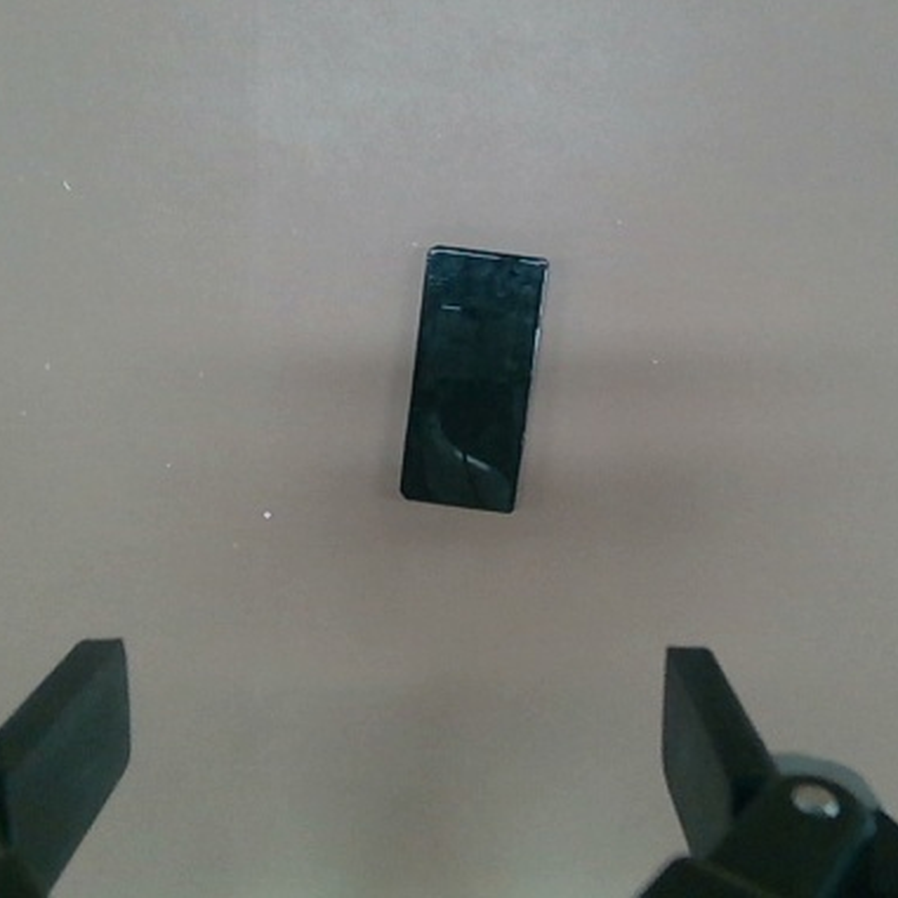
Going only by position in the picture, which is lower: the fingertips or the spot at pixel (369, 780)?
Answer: the spot at pixel (369, 780)
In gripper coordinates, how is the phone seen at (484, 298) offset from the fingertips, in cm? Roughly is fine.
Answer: 3 cm to the right, 4 cm up, 39 cm forward
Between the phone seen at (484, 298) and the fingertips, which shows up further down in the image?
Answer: the fingertips
